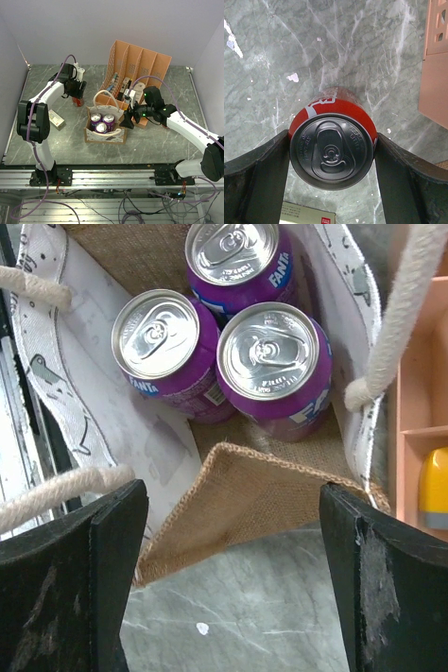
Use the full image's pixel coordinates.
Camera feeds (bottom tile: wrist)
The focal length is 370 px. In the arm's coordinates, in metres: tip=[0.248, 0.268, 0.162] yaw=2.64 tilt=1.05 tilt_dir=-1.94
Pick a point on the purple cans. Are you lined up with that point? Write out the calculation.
Purple cans: at (269, 360)
Spot straight below the gripper: (285, 492)
Offset right in the picture ≈ 0.006 m (as if seen from straight overhead; perspective puts the point's pixel left of the landing spot)
Offset up in the picture ≈ 0.065 m
Picture right, in the arm's axes = (cos(yaw), sin(yaw)) = (cos(2.64), sin(2.64)) = (-0.877, 0.481)
Picture up, in the arm's axes = (-sin(yaw), cos(yaw)) = (-0.481, -0.877)
Move = offset right × picture right + offset up × picture up = 0.006 × (-0.877, 0.481) + 0.065 × (-0.481, -0.877) = (-0.037, -0.054) m
Target = tip + move = (0.248, 0.268) + (-0.037, -0.054) = (0.211, 0.214) m
Distance to move = √((-0.037)² + (-0.054)²) = 0.065 m
Lined up (within 0.02 m)? 0.065 ≥ 0.02, so no
